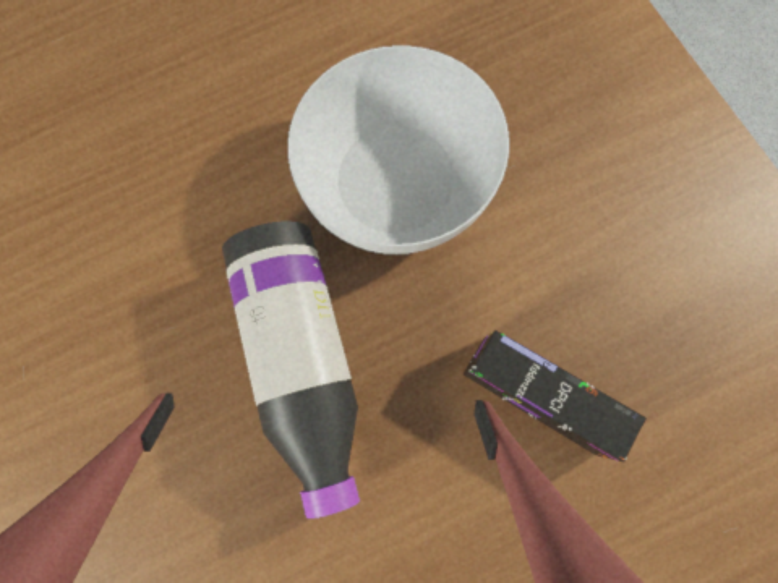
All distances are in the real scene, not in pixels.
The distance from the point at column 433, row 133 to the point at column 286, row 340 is 18.0 cm.
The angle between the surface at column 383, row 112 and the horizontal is 43 degrees.
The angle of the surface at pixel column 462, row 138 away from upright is 43 degrees.
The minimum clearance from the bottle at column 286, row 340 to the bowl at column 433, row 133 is 0.8 cm.
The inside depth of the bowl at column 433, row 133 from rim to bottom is 4.9 cm.
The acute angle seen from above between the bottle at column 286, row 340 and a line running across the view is 74 degrees.
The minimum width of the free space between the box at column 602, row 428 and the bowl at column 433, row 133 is 5.8 cm.
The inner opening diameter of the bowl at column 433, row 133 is 12.6 cm.
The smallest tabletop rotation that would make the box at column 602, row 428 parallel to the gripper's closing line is 31 degrees.
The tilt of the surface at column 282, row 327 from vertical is 88 degrees.
